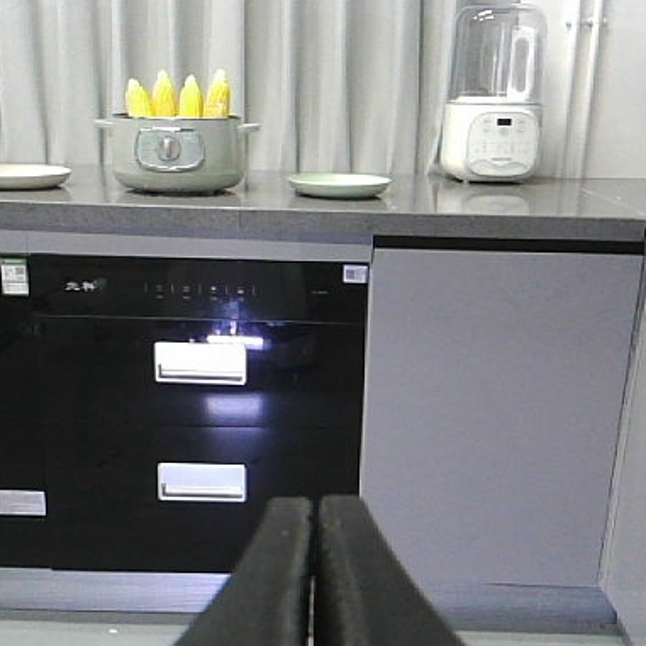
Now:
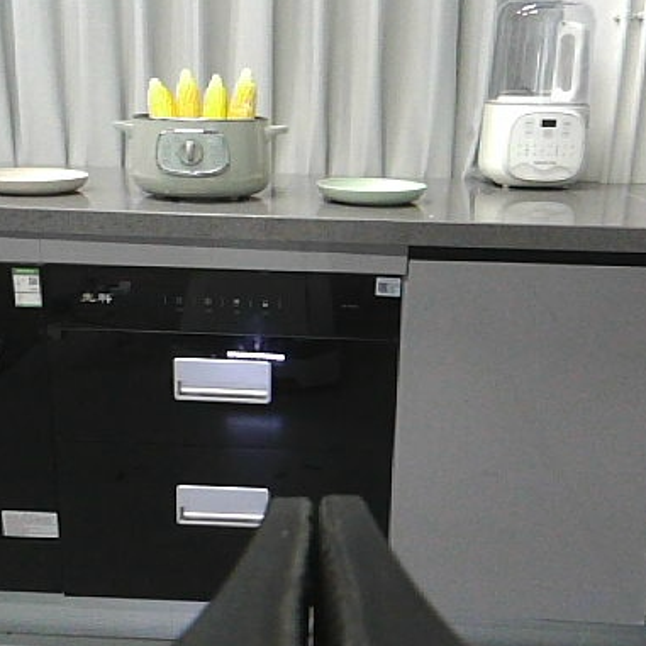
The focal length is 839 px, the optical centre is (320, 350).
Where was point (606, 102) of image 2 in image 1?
[559, 102]
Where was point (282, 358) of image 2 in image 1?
[258, 342]
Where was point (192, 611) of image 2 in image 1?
[176, 584]
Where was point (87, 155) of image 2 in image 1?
[67, 152]
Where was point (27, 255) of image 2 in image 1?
[15, 246]
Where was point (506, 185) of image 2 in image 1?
[466, 180]
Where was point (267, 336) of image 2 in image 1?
[242, 321]
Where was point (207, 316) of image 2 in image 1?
[186, 302]
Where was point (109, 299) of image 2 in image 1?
[93, 287]
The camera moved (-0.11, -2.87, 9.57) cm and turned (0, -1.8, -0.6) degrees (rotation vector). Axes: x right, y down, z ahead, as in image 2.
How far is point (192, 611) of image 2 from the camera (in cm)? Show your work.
Same point in image 1: (176, 584)
Lens distortion: small
Without the rotation = (176, 584) rotated by (0, 1.8, 0.6) degrees = (201, 581)
Disparity in y = 581 - 611 = -30 px
Pixels from centre = 581 - 350 = 231 px
Depth = (focal length * move down - pixels from centre * move ahead) / disparity = (839 * (-2.87) - 231 * 9.57) / (-30) = (-2407.93 - 2210.67) / (-30) = -4618.6 / (-30) = 154.0 cm
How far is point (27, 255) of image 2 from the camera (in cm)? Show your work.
Same point in image 1: (15, 246)
Lens distortion: small
Without the rotation = (15, 246) rotated by (0, 1.8, 0.6) degrees = (46, 244)
Disparity in x = 46 - 27 = 19 px
Pixels from centre = 46 - 320 = -274 px
Depth = (focal length * move right - pixels from centre * move ahead) / disparity = (839 * (-0.11) - (-274) * 9.57) / 19 = (-92.29 - (-2622.18)) / 19 = 2529.89 / 19 = 133.2 cm
